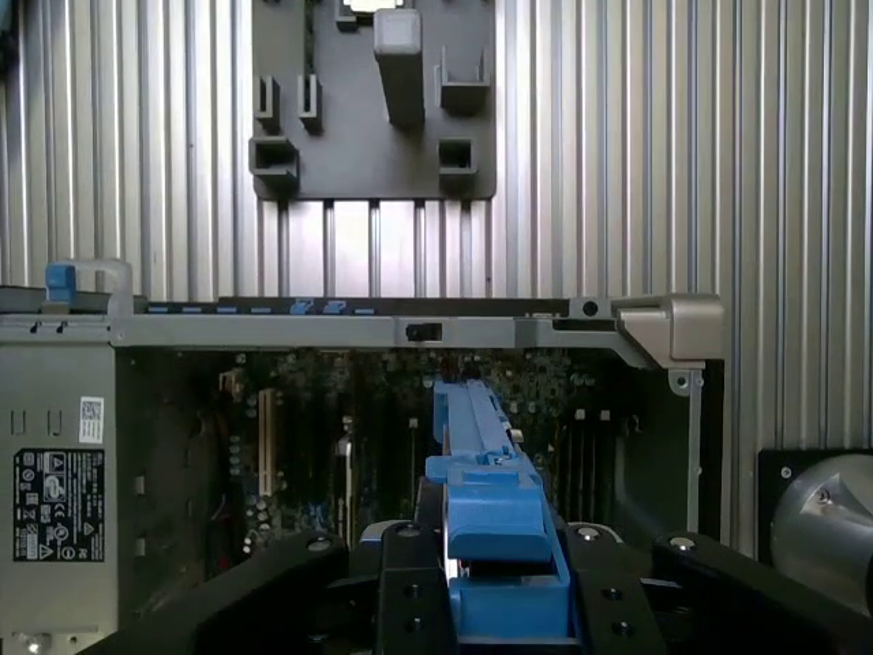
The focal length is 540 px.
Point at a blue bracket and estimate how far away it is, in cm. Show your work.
Location: (498, 515)
Opposite edges: (446, 520), (546, 501)
Apparent size = sqrt((546 - 446)^2 + (520 - 501)^2) = 102 px
Physical size ≈ 2.1 cm
Depth = focal length * physical size / apparent size = 540 * 2.1 / 102 = 11.1 cm
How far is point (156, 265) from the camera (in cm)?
46.4
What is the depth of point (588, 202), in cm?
47.2
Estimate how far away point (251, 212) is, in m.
0.467
